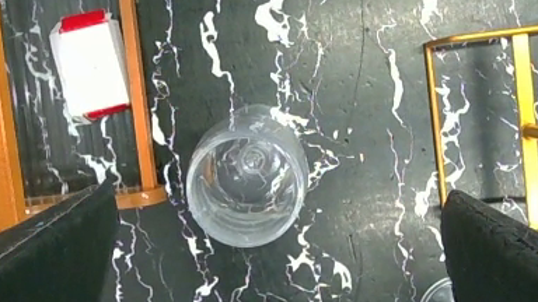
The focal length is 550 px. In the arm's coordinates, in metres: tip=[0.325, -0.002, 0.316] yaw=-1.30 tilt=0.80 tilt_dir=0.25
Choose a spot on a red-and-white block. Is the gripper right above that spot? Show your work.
Red-and-white block: at (86, 41)
Going straight down, the gripper lands at: (274, 146)
Gap right in the picture ≈ -0.145 m
Gap up in the picture ≈ 0.066 m
Picture right, in the arm's axes = (cos(yaw), sin(yaw)) = (cos(-1.30), sin(-1.30)) = (0.267, -0.964)
Picture up, in the arm's axes = (-sin(yaw), cos(yaw)) = (0.964, 0.267)
Move = gap right × picture right + gap up × picture up = -0.145 × (0.267, -0.964) + 0.066 × (0.964, 0.267) = (0.025, 0.157) m
Target = tip + move = (0.325, -0.002) + (0.025, 0.157) = (0.350, 0.155) m
Distance to move = √(0.025² + 0.157²) = 0.159 m
Lined up (within 0.02 m)? 0.159 ≥ 0.02, so no
